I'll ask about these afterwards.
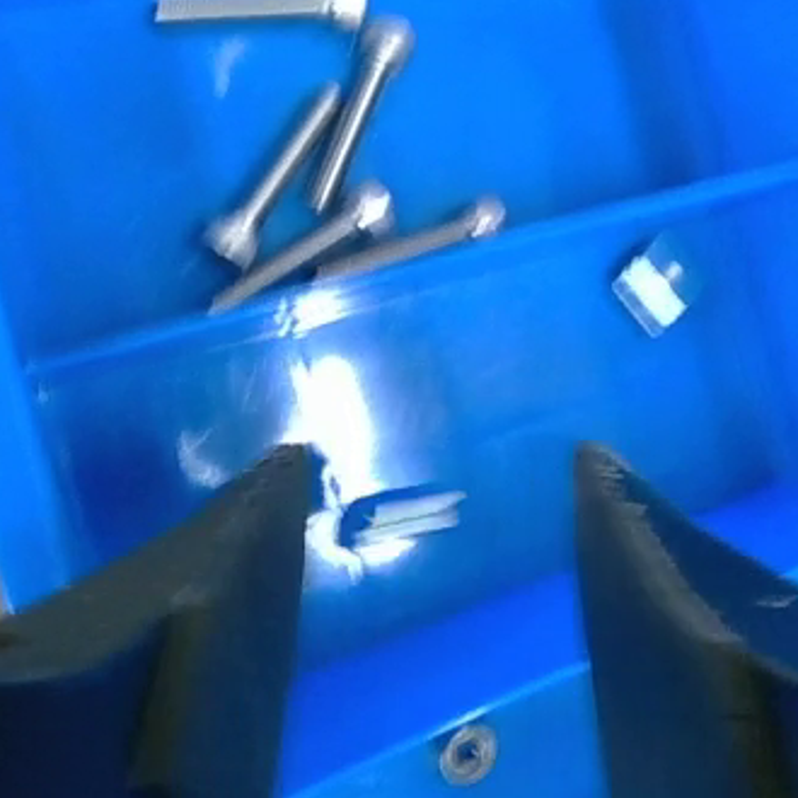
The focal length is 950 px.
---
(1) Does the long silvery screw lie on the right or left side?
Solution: left
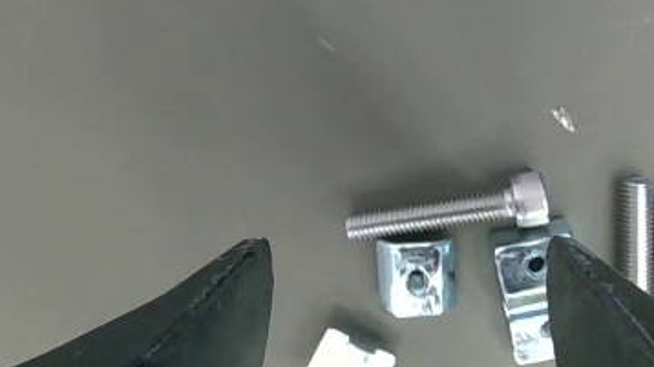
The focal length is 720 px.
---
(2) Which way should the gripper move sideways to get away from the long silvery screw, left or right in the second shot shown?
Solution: left
